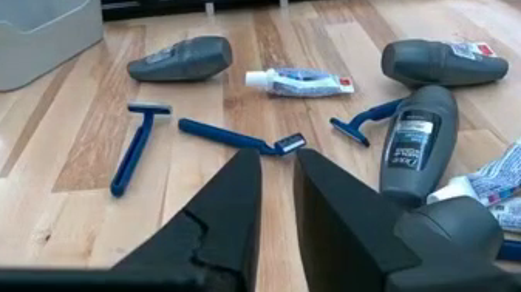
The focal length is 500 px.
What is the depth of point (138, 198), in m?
0.368
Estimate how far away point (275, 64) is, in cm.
55.5
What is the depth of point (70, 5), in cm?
69.5
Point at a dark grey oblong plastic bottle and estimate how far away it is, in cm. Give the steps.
Location: (419, 62)
Edges: (382, 64), (506, 60)
Apparent span = √((506 - 382)² + (64 - 60)²) = 124 px
Real span ≈ 11.5 cm
Distance from the camera = focal length × real span / apparent span = 500 × 11.5 / 124 = 46.4 cm
